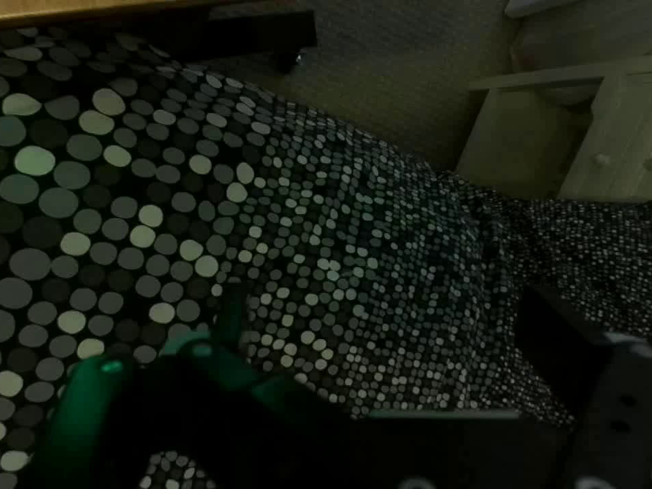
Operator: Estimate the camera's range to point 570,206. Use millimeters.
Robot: roughly 670 millimeters
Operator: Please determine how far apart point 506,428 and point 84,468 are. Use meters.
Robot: roughly 0.075 meters
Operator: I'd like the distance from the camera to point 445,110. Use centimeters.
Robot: roughly 124.9 centimeters
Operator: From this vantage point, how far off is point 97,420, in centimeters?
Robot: roughly 8.9 centimeters
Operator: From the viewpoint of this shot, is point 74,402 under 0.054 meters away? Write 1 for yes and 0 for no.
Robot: 0
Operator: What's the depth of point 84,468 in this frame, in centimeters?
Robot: roughly 7.8 centimeters
